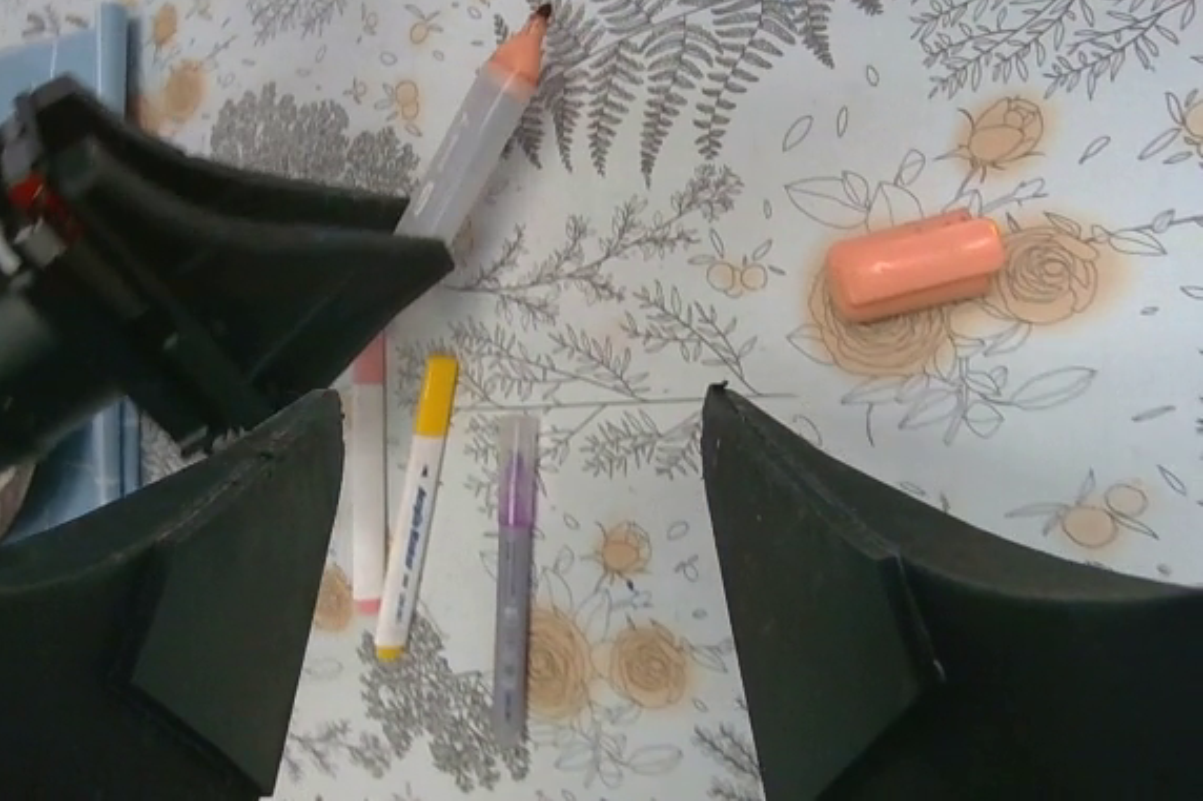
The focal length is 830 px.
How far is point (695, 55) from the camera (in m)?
0.27
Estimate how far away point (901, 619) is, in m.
0.07
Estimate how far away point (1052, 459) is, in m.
0.22
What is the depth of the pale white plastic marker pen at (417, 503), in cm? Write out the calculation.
True size ≈ 12.2 cm
Endpoints: (387, 658), (446, 357)
Apparent size = √((446 - 387)² + (658 - 357)²) = 307 px
Depth = focal length · true size / apparent size = 830 · 12.2 / 307 = 33.0 cm
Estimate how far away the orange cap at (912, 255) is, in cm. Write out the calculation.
True size ≈ 2.3 cm
Endpoints: (906, 225), (925, 307)
Apparent size = √((925 - 906)² + (307 - 225)²) = 84 px
Depth = focal length · true size / apparent size = 830 · 2.3 / 84 = 22.7 cm
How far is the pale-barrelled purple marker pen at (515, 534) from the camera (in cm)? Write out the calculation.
True size ≈ 12.3 cm
Endpoints: (511, 745), (518, 417)
Apparent size = √((518 - 511)² + (745 - 417)²) = 328 px
Depth = focal length · true size / apparent size = 830 · 12.3 / 328 = 31.1 cm
